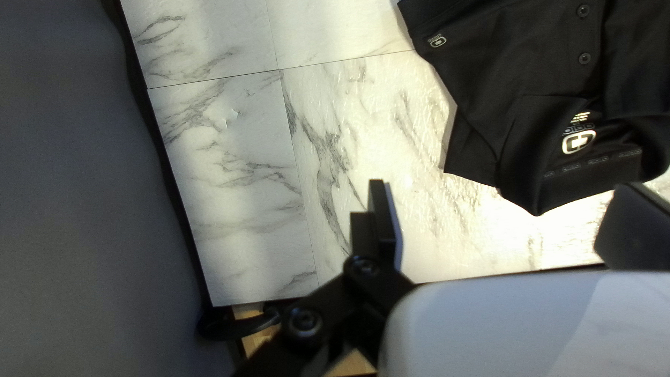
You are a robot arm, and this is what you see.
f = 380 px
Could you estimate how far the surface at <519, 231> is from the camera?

The surface at <519, 231> lies at roughly 50.0 cm from the camera.

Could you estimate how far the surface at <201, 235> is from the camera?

The surface at <201, 235> lies at roughly 50.6 cm from the camera.

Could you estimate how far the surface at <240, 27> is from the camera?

The surface at <240, 27> lies at roughly 41.2 cm from the camera.

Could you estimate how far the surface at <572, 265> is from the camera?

The surface at <572, 265> lies at roughly 51.7 cm from the camera.

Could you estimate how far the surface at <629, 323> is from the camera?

The surface at <629, 323> lies at roughly 6.7 cm from the camera.

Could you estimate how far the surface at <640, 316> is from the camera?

The surface at <640, 316> lies at roughly 6.8 cm from the camera.

